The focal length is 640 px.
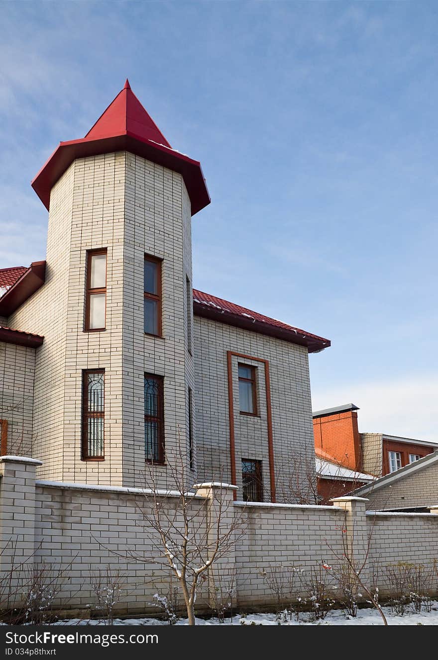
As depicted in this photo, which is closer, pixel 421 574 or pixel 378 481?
pixel 421 574

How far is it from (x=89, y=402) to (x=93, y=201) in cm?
406

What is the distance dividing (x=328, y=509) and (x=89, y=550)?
4599 mm

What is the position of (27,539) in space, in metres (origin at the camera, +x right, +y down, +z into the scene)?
(-2.25, 2.47, 7.54)

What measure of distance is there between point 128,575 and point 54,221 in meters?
8.15

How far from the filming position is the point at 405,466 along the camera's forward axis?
2116 centimetres

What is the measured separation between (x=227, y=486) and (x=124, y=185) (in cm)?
644

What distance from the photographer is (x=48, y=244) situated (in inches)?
551

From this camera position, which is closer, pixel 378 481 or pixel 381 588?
pixel 381 588

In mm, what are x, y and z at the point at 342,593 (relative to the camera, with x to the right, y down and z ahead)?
(2037, 4363, 10617)

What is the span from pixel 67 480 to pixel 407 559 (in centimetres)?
656

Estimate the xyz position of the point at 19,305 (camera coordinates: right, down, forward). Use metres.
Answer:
(-4.67, -0.57, 15.02)

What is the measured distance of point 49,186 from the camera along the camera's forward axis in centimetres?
1428

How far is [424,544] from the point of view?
42.0ft

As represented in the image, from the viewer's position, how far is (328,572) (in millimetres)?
10656

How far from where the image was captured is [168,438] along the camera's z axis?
12.0 metres

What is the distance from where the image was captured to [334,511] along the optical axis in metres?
11.2

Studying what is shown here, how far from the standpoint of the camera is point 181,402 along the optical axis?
12453 mm

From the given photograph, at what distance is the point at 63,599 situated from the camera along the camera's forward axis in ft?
25.5
